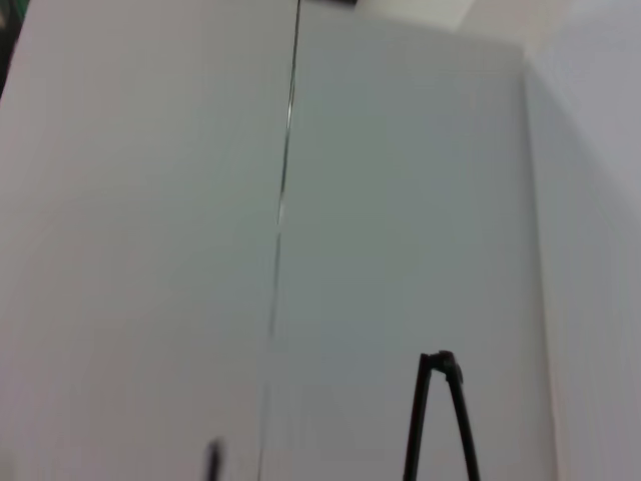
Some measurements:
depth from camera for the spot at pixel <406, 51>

The camera is separated from the spot at pixel <406, 51> by 90.8 cm.

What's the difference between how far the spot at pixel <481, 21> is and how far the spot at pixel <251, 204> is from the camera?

The distance from the camera to the spot at pixel <481, 21> exceeds that to the spot at pixel <251, 204> by 29.0 cm.

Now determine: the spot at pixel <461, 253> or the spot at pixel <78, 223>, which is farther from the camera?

Between the spot at pixel <78, 223> and the spot at pixel <461, 253>, the one that lies farther from the camera is the spot at pixel <461, 253>.

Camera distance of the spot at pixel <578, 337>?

The spot at pixel <578, 337> sits 75.4 cm from the camera.

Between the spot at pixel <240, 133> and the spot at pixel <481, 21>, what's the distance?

The spot at pixel <481, 21> lies at a distance from the spot at pixel <240, 133> of about 51.6 cm.

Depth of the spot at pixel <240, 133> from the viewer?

The distance from the camera to the spot at pixel <240, 133> is 78.8 cm.

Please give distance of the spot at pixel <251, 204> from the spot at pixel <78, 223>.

The 3D distance between the spot at pixel <251, 204> and the spot at pixel <78, 223> comes to 20.0 cm.

